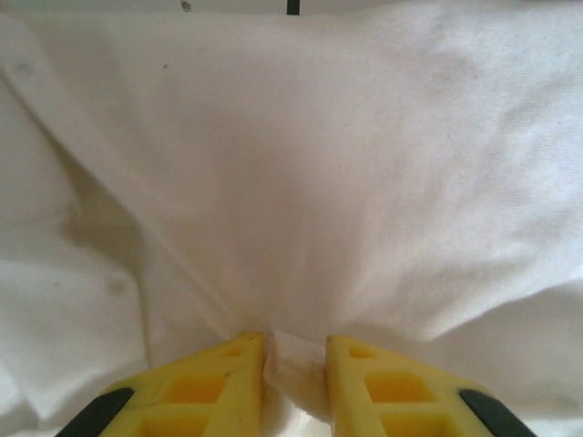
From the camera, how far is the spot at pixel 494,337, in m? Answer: 0.123 m from the camera.
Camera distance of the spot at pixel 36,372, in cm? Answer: Its depth is about 11.1 cm.
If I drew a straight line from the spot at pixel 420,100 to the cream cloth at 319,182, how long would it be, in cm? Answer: It comes to 4.1 cm.
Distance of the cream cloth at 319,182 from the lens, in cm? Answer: About 11.4 cm.
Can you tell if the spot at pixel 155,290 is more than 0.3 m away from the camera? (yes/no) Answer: No.
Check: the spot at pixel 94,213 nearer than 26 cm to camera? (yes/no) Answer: Yes.
